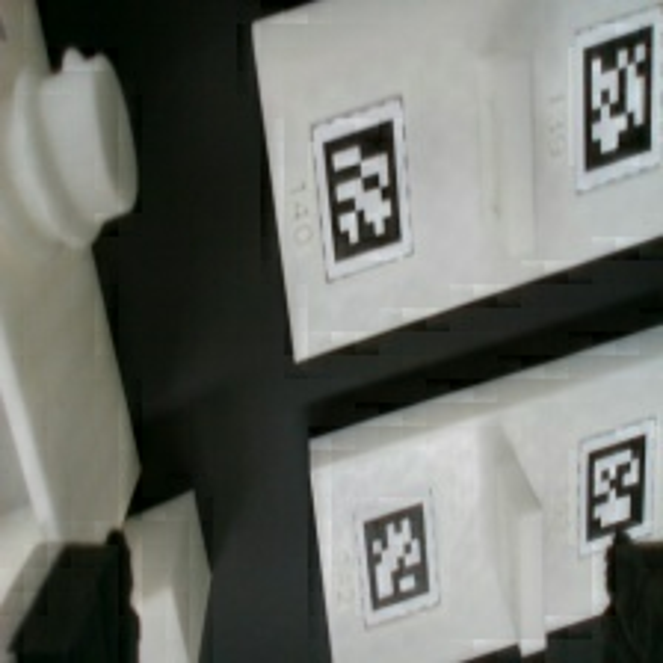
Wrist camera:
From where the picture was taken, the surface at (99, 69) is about 0.103 meters away.
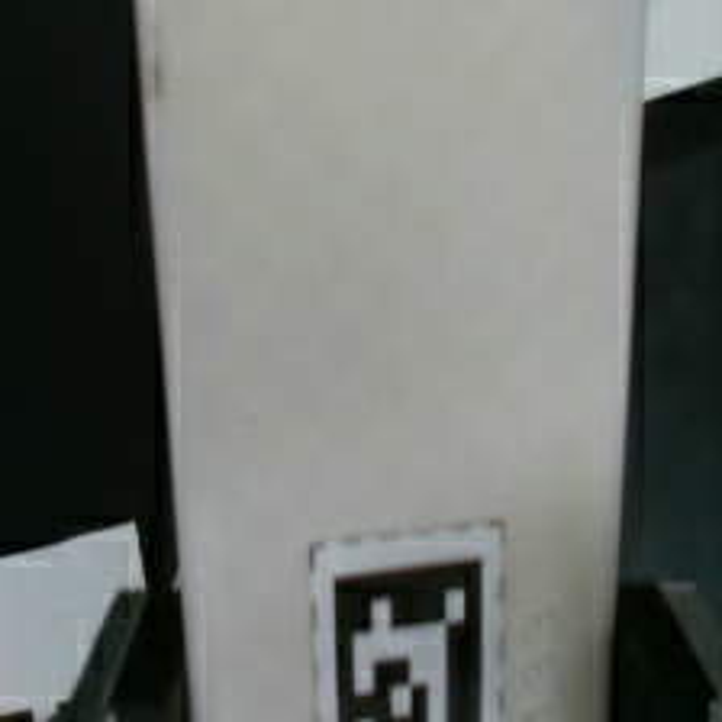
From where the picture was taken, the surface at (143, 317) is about 0.241 meters away.
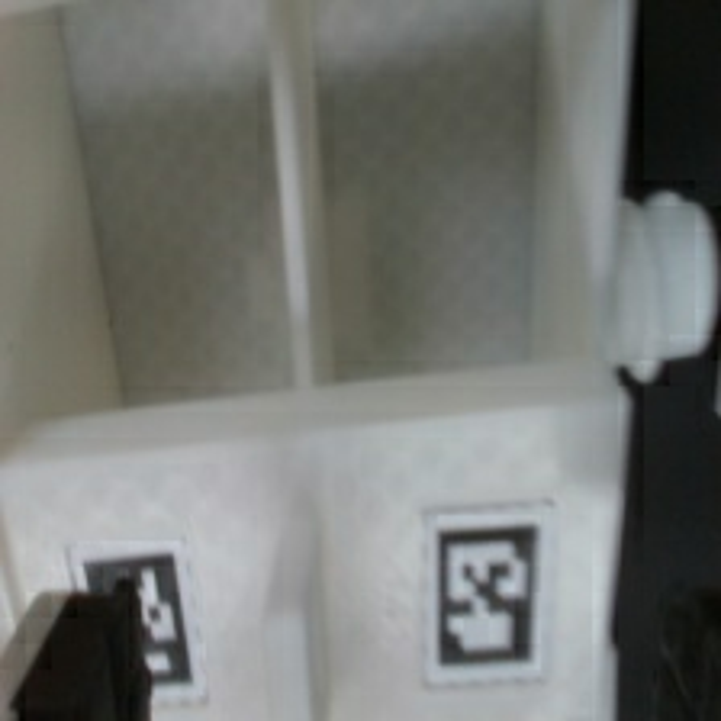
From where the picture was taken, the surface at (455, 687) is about 0.110 meters away.
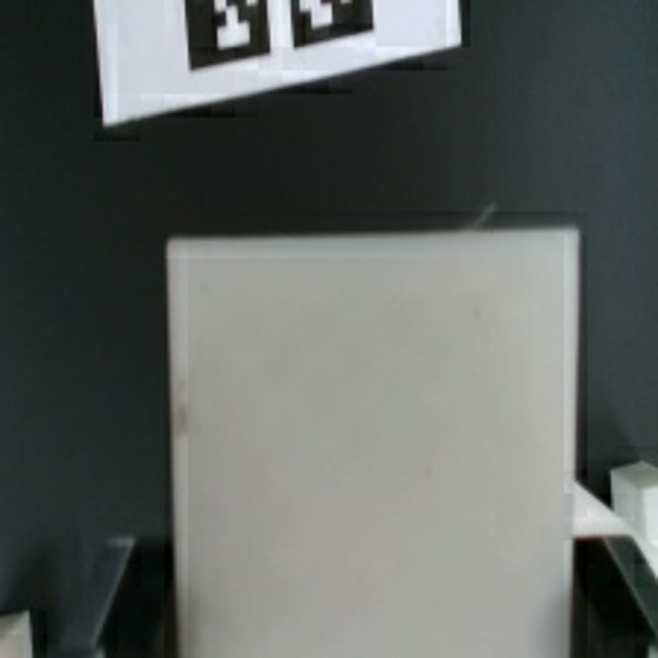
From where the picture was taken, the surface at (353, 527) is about 0.107 meters away.
